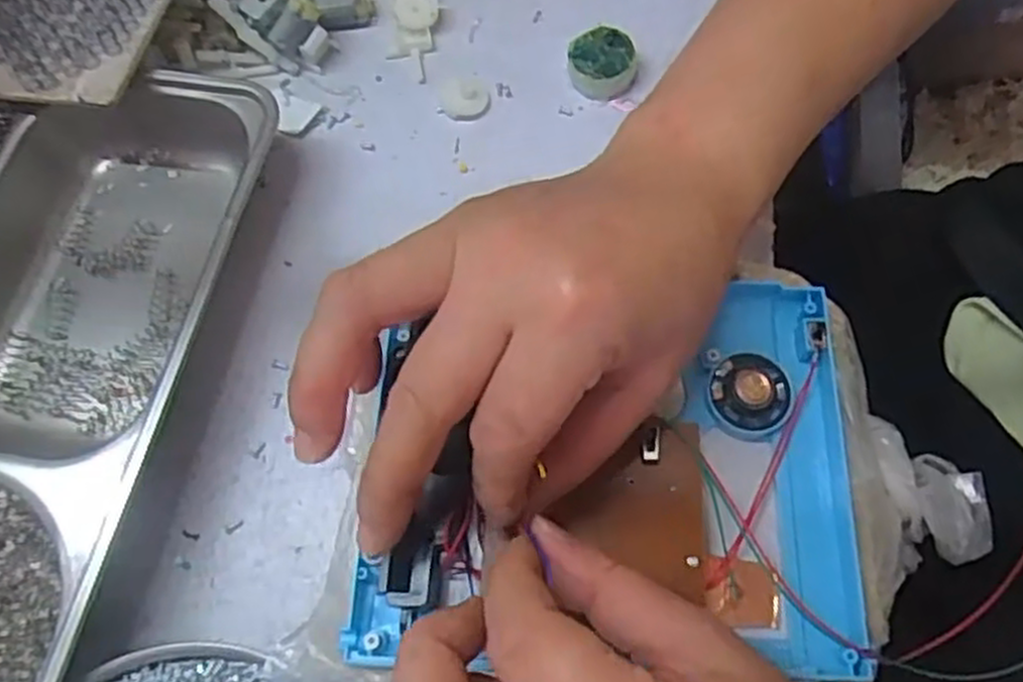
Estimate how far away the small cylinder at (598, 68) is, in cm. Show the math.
Opposite edges: (603, 24), (603, 102)
Real span ≈ 3.8 cm
Span in pixels = 102 - 24 = 78 px
Focal length ≈ 790 px
Depth = focal length · real span / span in pixels = 790 · 3.8 / 78 = 38.5 cm
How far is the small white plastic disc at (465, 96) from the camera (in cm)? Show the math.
Opposite edges: (439, 99), (491, 99)
Real span ≈ 2.5 cm
Span in pixels = 491 - 439 = 52 px
Depth = focal length · real span / span in pixels = 790 · 2.5 / 52 = 38.0 cm
